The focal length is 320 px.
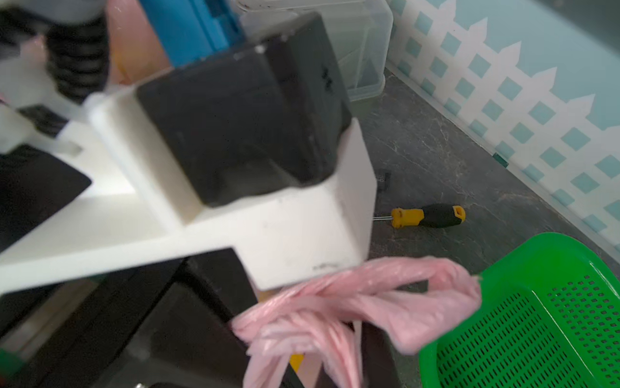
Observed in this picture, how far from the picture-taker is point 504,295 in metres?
0.426

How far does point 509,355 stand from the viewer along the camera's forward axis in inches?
15.76

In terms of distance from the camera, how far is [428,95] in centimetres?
55.4

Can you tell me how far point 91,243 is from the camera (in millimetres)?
79

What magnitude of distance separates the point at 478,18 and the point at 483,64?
72mm

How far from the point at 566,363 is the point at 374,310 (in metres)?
0.470

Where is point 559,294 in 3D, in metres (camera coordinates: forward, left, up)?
(0.401, -0.333, -0.124)

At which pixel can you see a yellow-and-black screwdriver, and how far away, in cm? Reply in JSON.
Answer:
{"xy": [427, 215], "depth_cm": 45.0}

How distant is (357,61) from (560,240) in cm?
32.7

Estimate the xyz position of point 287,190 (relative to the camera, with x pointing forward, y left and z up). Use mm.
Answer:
(65, 4, 1)

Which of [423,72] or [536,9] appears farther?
[423,72]

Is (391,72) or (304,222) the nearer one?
(304,222)

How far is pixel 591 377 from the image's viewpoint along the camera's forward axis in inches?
15.49

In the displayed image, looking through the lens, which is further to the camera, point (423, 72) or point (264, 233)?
point (423, 72)

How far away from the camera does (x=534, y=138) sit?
0.500 metres

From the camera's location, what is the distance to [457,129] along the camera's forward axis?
534 millimetres

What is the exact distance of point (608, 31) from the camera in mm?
343

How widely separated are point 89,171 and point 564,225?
606 millimetres
